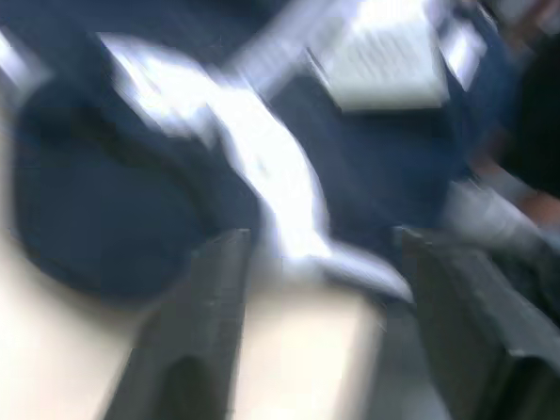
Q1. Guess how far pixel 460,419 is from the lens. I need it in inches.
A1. I'd say 2.6 in.

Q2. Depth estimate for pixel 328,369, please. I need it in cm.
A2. I'd say 17.1 cm.

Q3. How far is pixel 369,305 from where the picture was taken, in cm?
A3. 19.4 cm from the camera.

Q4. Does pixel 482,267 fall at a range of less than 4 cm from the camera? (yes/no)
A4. no

